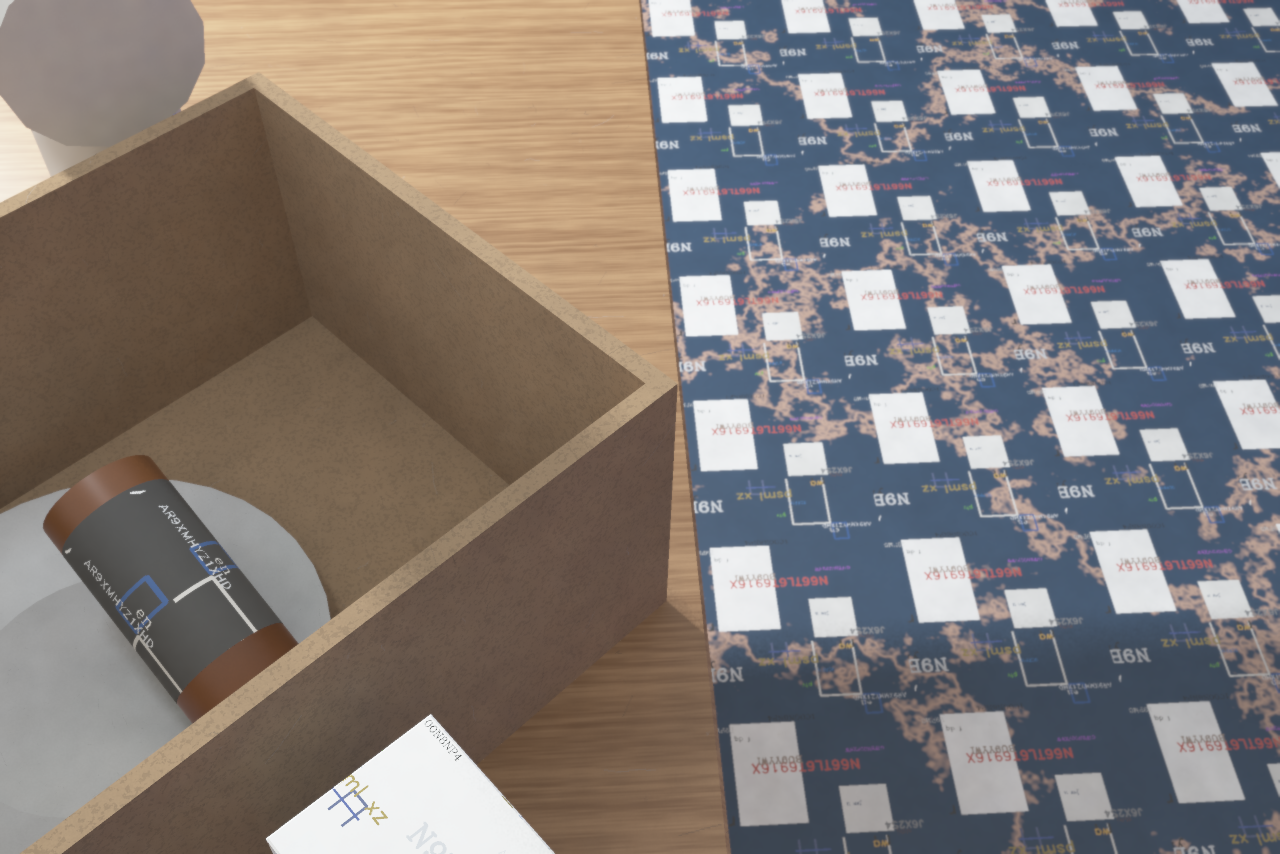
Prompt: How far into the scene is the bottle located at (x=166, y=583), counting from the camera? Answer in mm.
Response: Approximately 584 millimetres.

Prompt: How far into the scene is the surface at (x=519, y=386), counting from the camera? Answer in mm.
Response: Approximately 651 millimetres.

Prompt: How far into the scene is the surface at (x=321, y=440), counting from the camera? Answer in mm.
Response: Approximately 751 millimetres.

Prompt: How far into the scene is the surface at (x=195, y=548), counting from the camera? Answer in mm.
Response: Approximately 597 millimetres.

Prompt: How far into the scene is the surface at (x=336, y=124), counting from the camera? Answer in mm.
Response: Approximately 933 millimetres.

